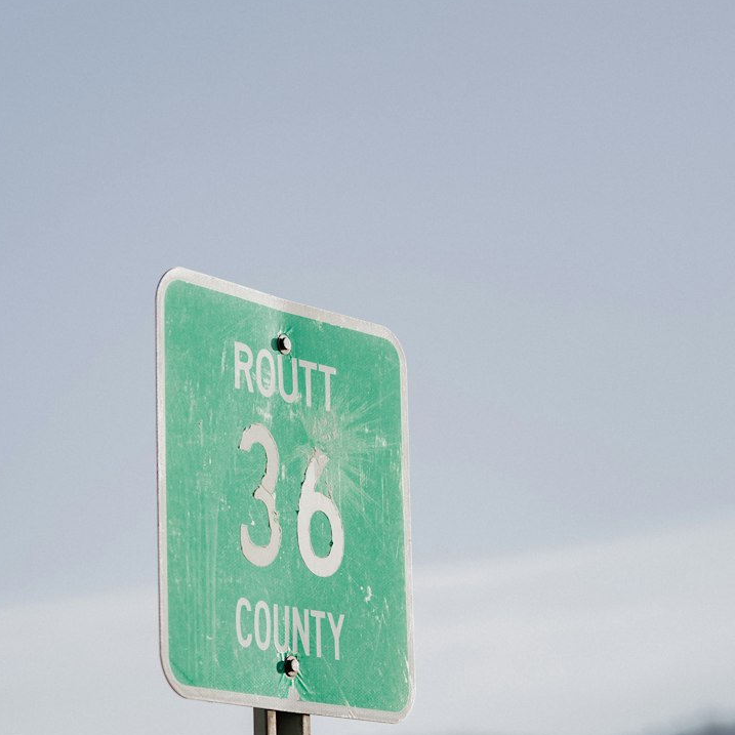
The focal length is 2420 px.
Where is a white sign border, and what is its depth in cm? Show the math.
Location: (162, 508)
Opposite edges: (233, 281), (303, 711)
Span in pixels = √((303 - 233)² + (711 - 281)²) = 436 px
Physical span ≈ 47.0 cm
Depth = focal length × physical span / span in pixels = 2420 × 47.0 / 436 = 260.9 cm
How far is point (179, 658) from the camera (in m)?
2.48
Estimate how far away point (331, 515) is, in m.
2.69
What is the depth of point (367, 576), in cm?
273.0
